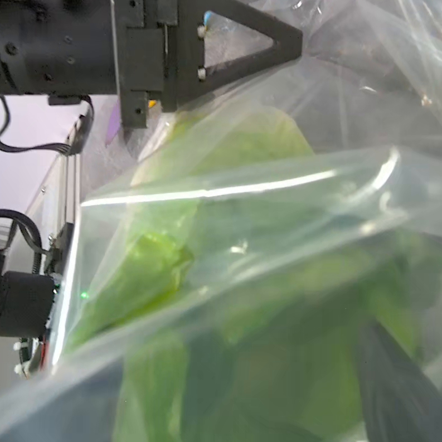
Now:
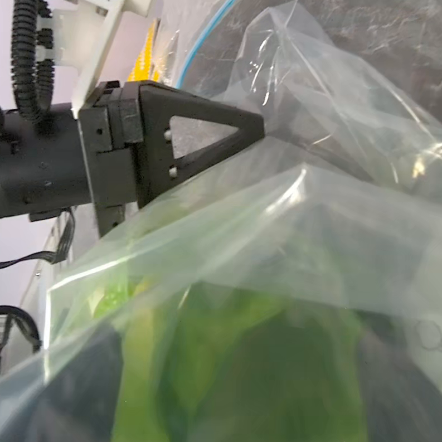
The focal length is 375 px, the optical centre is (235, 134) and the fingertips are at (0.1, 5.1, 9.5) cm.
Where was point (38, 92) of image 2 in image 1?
out of view
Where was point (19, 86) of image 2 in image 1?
out of view
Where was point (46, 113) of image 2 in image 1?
out of view
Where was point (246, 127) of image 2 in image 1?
[283, 41]
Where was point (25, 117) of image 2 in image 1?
out of view
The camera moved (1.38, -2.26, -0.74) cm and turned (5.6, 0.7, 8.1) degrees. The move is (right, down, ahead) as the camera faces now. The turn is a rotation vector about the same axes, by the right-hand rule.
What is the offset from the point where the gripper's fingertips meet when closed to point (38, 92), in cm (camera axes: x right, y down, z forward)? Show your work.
In image 1: out of view, so can't triangulate
Estimated depth ≈ 17.4 cm
Right of the camera ≈ -9.2 cm
Down from the camera ≈ -1.8 cm
Offset = (right, down, depth) − fingertips = (-9.2, -1.8, 17.4) − (0.1, 5.1, 9.5) = (-9.3, -6.9, 7.9) cm
Would the fingertips close on that exact spot? no
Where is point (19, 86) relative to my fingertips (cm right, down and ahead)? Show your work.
In image 1: out of view, so can't triangulate
Estimated depth ≈ 16.3 cm
Right of the camera ≈ -9.4 cm
Down from the camera ≈ -1.9 cm
Offset = (right, down, depth) − fingertips = (-9.4, -1.9, 16.3) − (0.1, 5.1, 9.5) = (-9.5, -7.0, 6.8) cm
Would the fingertips close on that exact spot? no
